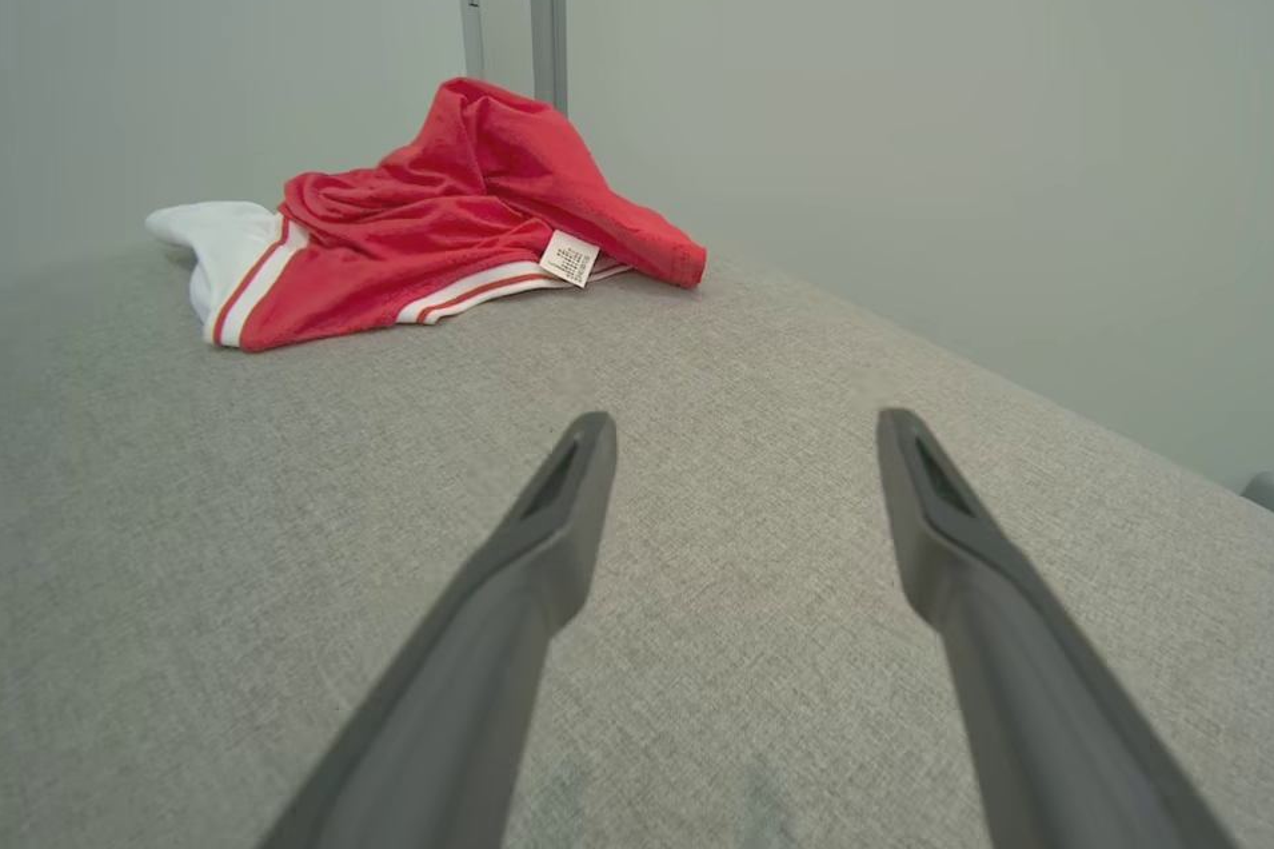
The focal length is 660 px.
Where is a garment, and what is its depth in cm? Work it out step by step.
Position in the image: (399, 240)
Edge pixels: (168, 241), (603, 179)
Apparent size = √((603 - 168)² + (241 - 179)²) = 439 px
Real size ≈ 22.8 cm
Depth = focal length · real size / apparent size = 660 · 22.8 / 439 = 34.3 cm
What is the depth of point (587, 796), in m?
0.16
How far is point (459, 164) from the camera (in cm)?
34.5
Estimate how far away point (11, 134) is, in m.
0.55
